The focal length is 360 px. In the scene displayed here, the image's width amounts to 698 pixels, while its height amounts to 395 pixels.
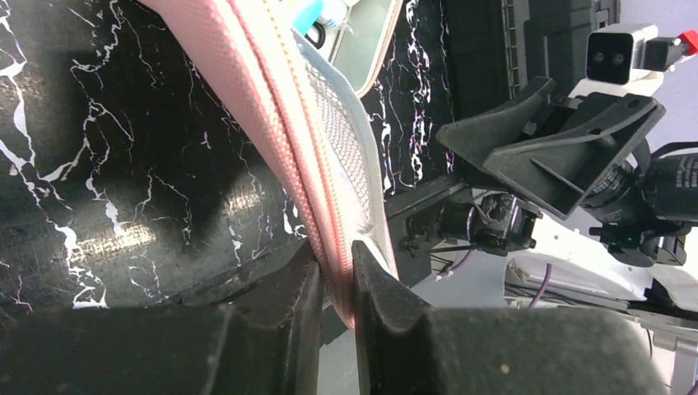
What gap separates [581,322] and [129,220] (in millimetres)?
336

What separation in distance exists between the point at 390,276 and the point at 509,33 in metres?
0.553

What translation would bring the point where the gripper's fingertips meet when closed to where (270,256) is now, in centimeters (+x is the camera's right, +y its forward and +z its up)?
(-7.8, 24.8, -4.4)

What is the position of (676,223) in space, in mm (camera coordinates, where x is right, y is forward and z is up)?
(264, 278, -18)

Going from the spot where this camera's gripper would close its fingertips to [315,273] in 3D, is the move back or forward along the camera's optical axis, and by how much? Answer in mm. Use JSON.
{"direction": "back", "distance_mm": 47}

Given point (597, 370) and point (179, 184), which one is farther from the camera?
point (179, 184)

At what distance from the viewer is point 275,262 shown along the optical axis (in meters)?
0.402

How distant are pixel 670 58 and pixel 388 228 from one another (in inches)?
14.05

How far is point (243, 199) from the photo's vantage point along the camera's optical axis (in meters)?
0.371

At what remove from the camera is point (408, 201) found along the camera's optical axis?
56.5 centimetres

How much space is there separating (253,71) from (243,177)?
0.296m

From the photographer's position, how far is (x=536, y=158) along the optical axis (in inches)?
9.63

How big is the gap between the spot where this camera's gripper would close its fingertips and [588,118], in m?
0.221

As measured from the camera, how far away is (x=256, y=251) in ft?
1.267

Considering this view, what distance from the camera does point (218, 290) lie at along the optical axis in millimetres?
358

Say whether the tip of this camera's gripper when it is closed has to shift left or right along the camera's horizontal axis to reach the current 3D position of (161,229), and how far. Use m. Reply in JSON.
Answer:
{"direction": "left", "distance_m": 0.160}

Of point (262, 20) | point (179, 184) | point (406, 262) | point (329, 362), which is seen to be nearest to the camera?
point (262, 20)

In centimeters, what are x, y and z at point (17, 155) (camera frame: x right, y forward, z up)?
(-23.1, 24.9, 3.2)

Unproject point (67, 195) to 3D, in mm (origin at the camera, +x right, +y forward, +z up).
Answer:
(-211, 270, 4)

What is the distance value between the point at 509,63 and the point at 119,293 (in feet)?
1.883

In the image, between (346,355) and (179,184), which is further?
(346,355)

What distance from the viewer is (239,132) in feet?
1.196

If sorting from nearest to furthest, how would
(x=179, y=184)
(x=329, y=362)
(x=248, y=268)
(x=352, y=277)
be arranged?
(x=352, y=277) < (x=179, y=184) < (x=248, y=268) < (x=329, y=362)

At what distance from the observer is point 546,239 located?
1.507 ft

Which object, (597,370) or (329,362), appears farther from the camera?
(329,362)

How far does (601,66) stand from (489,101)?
29.7cm

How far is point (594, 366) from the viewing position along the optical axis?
0.100 feet
